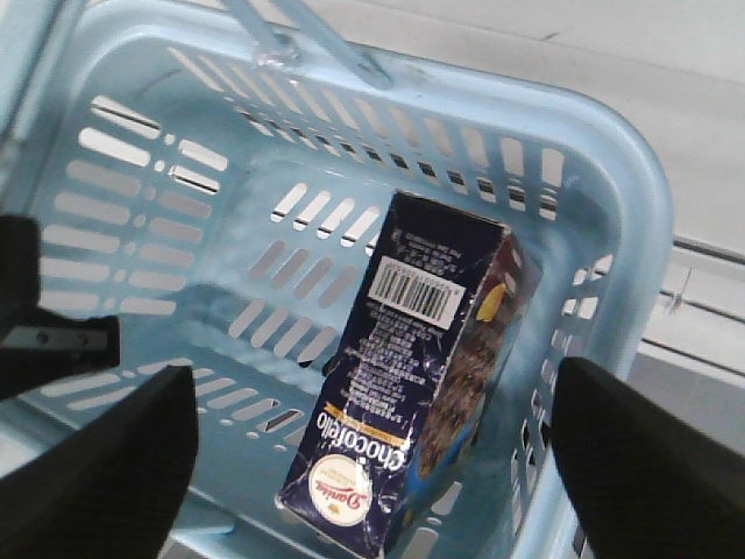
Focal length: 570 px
left/right shift for the light blue slotted plastic basket at (207, 171): Left: 10.3 cm.
TCP approach offset of the light blue slotted plastic basket at (207, 171): 26.5 cm.
left-right and up-down from the gripper axis to the handle at (281, 52): Left: 3.3 cm, up: 6.7 cm.
